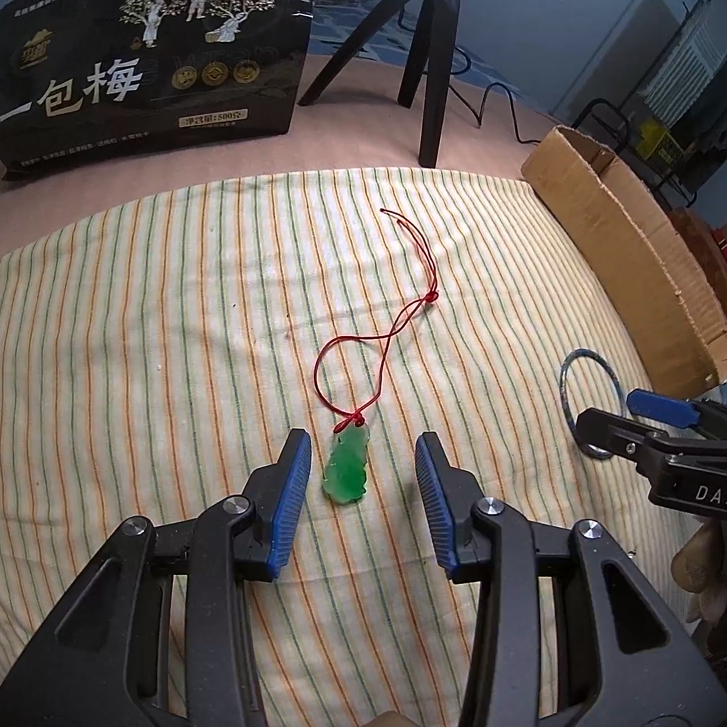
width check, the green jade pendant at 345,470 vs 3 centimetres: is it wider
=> no
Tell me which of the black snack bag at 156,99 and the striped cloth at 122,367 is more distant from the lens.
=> black snack bag
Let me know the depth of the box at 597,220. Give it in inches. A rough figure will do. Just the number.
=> 8
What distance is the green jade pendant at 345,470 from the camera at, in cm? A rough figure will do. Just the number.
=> 13
